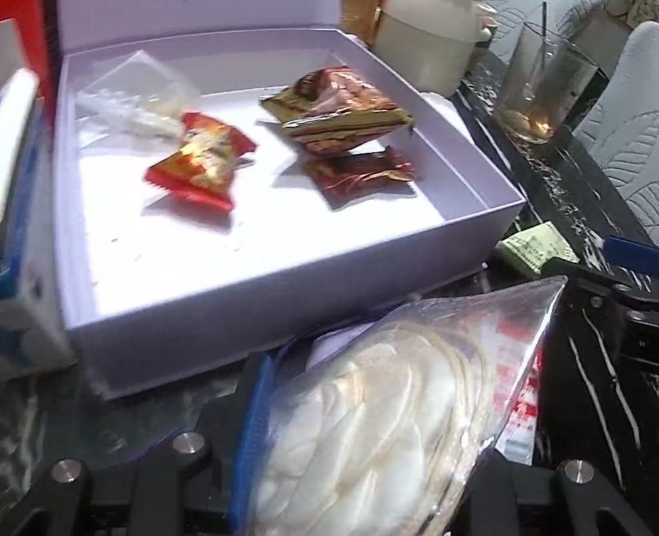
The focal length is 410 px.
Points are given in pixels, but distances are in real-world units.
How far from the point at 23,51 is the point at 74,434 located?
7.01 inches

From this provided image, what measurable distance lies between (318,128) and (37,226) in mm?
162

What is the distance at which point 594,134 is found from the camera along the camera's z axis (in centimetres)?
43.3

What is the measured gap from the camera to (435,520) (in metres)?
0.063

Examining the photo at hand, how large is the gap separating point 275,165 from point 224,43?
111mm

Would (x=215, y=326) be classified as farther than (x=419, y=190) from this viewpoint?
No

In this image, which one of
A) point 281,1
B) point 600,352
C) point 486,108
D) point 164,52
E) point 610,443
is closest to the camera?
point 610,443

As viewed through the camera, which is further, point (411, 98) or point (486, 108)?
point (486, 108)

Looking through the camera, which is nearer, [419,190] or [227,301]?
[227,301]

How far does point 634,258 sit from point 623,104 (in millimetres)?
331

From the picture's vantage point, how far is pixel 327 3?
0.947 ft

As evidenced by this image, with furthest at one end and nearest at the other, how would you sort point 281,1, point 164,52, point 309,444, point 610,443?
point 281,1 > point 164,52 > point 610,443 > point 309,444

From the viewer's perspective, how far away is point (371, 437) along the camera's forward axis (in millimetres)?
78

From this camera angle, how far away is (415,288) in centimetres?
21.1

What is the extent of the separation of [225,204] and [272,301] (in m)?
0.084

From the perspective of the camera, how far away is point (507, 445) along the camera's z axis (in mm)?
166

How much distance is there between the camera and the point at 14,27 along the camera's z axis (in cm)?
12.2

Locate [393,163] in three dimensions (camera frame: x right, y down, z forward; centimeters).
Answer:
(4.3, -7.0, 26.8)

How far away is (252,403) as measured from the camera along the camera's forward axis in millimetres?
92

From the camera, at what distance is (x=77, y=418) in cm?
14.3

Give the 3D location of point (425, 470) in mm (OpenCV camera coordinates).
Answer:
(18, 38, 69)

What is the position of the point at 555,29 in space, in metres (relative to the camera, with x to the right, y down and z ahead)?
(0.337, -0.346, 0.463)

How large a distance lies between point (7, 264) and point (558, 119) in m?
0.448
